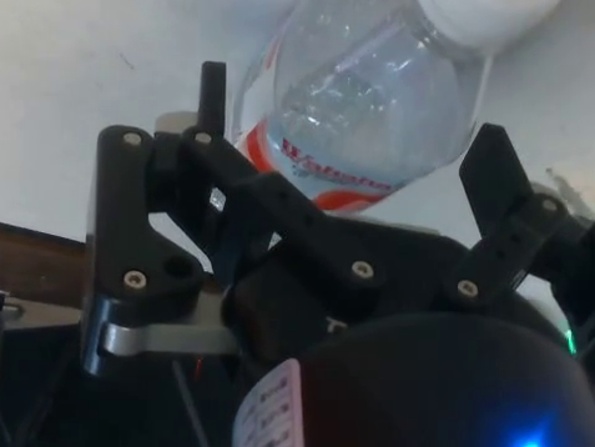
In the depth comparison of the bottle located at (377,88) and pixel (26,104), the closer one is the bottle located at (377,88).
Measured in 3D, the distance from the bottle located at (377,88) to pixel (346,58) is 1.2 centimeters.
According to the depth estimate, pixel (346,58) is 21.0 centimeters from the camera.
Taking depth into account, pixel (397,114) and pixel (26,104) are 21.0 centimeters apart.
